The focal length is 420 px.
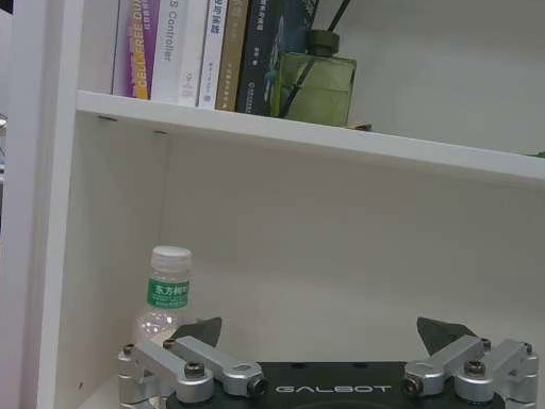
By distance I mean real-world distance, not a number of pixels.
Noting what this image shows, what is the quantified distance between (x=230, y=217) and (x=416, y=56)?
352 mm

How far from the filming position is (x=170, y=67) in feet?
1.469

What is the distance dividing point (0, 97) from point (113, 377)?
4.393 m

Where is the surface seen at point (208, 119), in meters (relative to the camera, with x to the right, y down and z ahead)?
(-0.058, -0.076, 0.389)

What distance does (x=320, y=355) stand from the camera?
63.0 centimetres

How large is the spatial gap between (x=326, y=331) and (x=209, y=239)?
22.8 centimetres

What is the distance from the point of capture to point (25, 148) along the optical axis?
26.49 inches

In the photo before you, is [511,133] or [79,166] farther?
[511,133]

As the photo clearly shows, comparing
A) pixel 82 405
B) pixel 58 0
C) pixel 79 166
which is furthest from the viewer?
pixel 58 0

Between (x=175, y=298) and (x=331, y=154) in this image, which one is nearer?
(x=175, y=298)

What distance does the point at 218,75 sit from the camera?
0.436 metres

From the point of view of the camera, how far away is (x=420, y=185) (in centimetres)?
59.8

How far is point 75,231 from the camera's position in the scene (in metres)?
0.429

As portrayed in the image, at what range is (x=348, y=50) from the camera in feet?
1.964

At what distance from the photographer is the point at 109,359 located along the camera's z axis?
1.756ft

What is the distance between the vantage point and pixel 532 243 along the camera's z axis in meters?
0.582

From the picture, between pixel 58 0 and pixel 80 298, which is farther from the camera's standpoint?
pixel 58 0

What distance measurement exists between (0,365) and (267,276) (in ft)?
1.538

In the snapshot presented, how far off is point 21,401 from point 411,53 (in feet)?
2.716

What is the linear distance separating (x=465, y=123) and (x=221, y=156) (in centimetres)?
35.3

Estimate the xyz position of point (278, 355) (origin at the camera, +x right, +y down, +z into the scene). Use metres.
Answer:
(0.009, 0.234, 0.638)

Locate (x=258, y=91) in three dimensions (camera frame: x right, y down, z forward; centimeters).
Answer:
(-1.4, -11.4, 43.2)

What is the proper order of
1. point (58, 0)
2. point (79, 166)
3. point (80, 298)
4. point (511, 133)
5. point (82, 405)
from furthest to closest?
1. point (58, 0)
2. point (511, 133)
3. point (82, 405)
4. point (80, 298)
5. point (79, 166)
